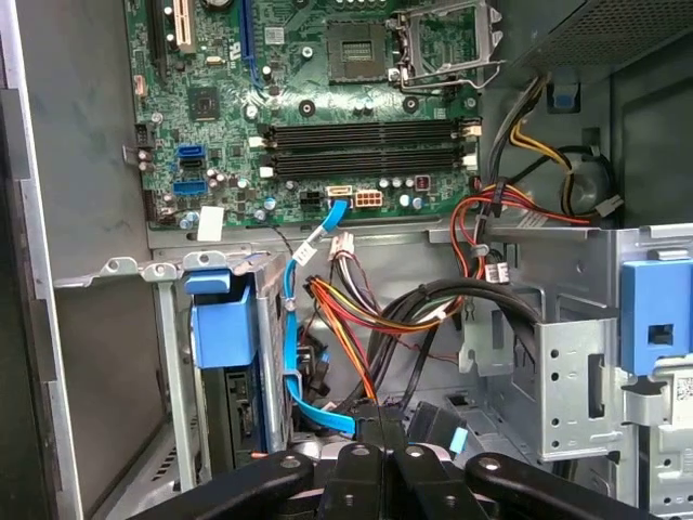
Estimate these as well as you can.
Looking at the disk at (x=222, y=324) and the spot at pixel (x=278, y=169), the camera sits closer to the disk at (x=222, y=324).
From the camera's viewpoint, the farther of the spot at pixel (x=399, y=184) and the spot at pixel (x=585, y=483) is the spot at pixel (x=399, y=184).
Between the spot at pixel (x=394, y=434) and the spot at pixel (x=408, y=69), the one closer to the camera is the spot at pixel (x=394, y=434).
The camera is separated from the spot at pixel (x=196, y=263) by 0.17 metres.
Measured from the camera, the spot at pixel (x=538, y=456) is 0.19 metres away.
